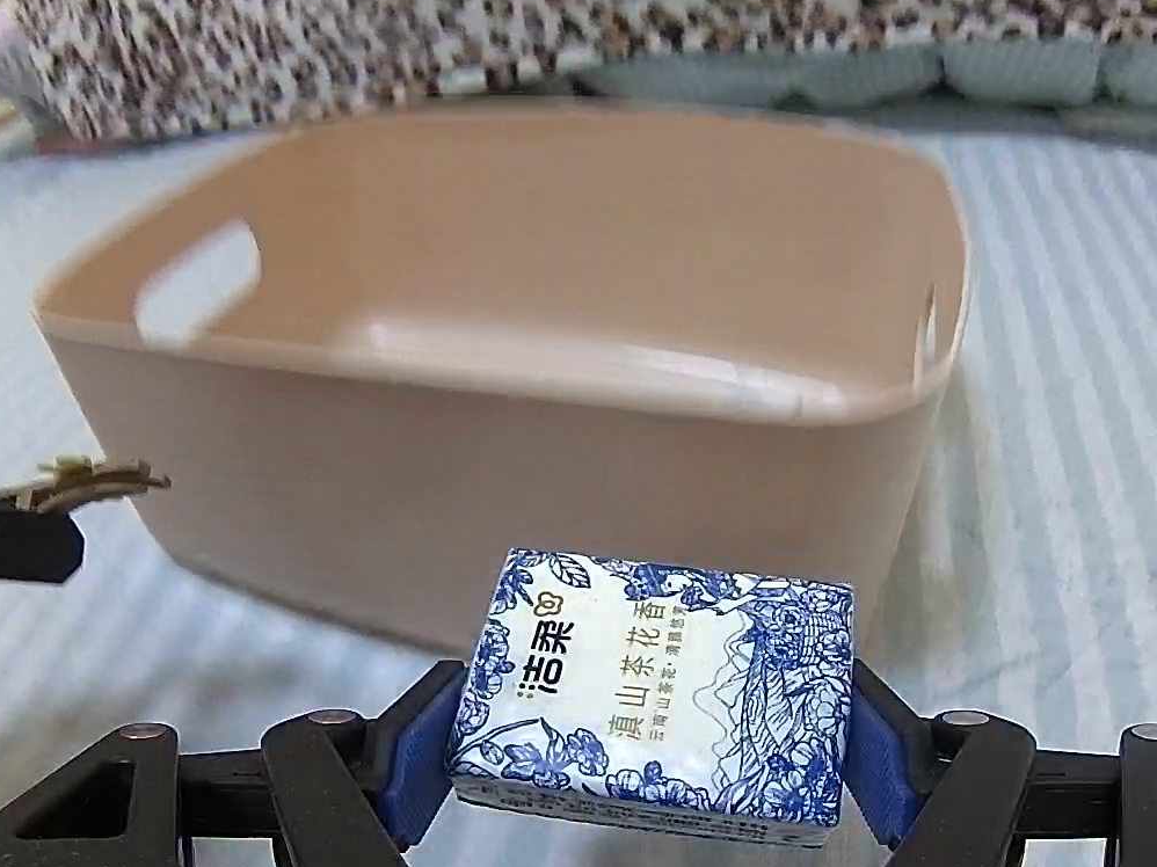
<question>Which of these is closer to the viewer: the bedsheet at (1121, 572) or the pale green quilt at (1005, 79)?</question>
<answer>the bedsheet</answer>
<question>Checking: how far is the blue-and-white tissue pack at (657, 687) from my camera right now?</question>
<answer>120 millimeters</answer>
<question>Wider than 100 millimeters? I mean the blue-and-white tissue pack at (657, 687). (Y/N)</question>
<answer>N</answer>
